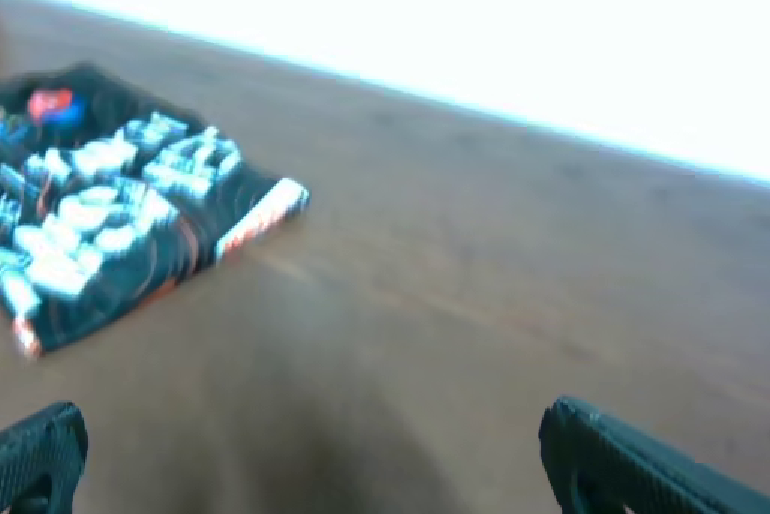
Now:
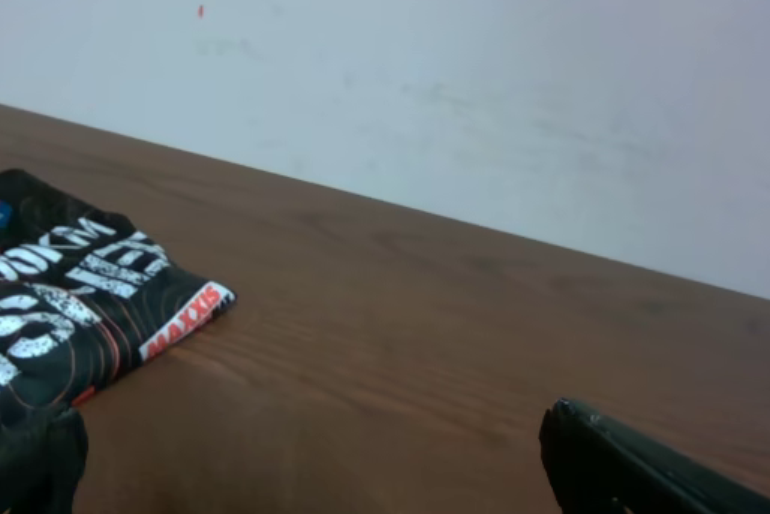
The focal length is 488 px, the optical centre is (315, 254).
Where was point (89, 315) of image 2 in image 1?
[167, 208]
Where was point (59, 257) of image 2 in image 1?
[135, 150]
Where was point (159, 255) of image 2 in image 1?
[232, 150]
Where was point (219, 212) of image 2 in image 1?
[290, 108]
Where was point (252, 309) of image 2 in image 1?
[325, 208]
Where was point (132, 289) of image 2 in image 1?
[207, 184]
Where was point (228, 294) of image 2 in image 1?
[302, 191]
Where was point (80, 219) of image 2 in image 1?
[153, 113]
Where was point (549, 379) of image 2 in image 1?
[639, 295]
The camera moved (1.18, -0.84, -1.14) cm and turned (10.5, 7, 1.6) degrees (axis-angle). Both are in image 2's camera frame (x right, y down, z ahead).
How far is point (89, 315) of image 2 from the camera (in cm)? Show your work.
Same point in image 1: (167, 208)
Lens distortion: small
With the camera's turn undone = (167, 208) rotated by (-10.5, -7, -1.6) degrees = (99, 303)
Disparity in y = 303 - 315 = -12 px
Pixels from centre = 303 - 254 = 49 px
Depth = (focal length · move down - pixels from centre · move ahead) / disparity = (488 · (-0.84) - 49 · (-1.14)) / (-12) = (-409.92 - (-55.86)) / (-12) = -354.06 / (-12) = 29.5 cm
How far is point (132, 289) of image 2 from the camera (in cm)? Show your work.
Same point in image 1: (207, 184)
Lens distortion: small
With the camera's turn undone = (207, 184) rotated by (-10.5, -7, -1.6) degrees = (143, 277)
Disparity in y = 277 - 289 = -12 px
Pixels from centre = 277 - 254 = 23 px
Depth = (focal length · move down - pixels from centre · move ahead) / disparity = (488 · (-0.84) - 23 · (-1.14)) / (-12) = (-409.92 - (-26.22)) / (-12) = -383.7 / (-12) = 32.0 cm
